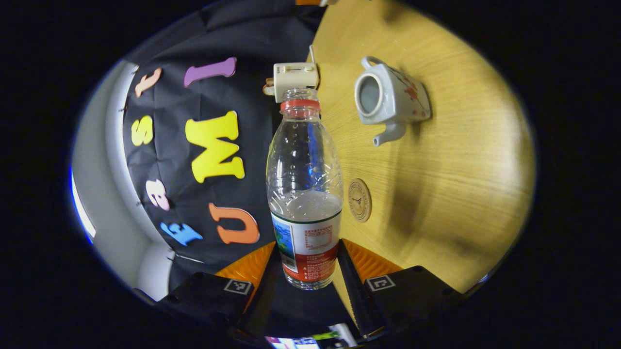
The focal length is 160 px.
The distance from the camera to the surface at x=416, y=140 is 11cm.
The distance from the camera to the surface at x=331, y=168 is 10cm.
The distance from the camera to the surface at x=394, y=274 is 6cm.
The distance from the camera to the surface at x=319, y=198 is 10cm.
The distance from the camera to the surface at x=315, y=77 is 38cm.
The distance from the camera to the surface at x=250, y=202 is 67cm.
